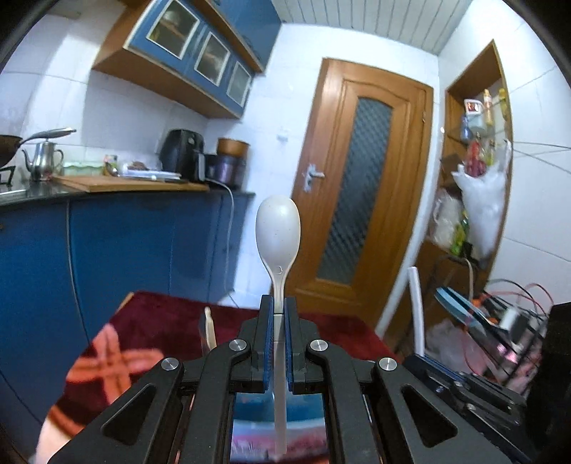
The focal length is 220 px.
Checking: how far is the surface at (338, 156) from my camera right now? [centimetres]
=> about 127.0 centimetres
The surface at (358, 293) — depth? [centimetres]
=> about 144.7 centimetres
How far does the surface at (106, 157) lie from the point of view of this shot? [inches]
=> about 29.7 inches
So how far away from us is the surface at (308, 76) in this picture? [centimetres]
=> about 125.0 centimetres
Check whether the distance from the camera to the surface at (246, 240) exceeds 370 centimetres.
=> nope
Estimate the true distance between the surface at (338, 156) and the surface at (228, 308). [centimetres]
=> about 116.7 centimetres
